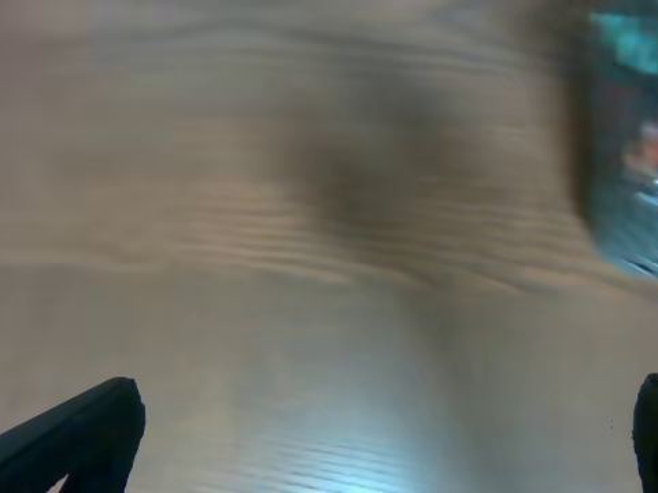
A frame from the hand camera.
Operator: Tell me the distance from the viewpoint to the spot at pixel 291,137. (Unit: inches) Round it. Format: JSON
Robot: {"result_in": 16}
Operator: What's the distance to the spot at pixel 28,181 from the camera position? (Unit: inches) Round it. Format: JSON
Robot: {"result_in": 17}
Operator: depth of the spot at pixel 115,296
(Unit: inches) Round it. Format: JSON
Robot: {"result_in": 15}
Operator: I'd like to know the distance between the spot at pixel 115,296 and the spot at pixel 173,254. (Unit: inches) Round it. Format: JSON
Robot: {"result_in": 2}
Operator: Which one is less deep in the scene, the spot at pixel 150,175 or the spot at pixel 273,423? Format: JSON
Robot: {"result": "spot at pixel 273,423"}
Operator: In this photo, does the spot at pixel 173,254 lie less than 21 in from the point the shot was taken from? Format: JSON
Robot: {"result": true}
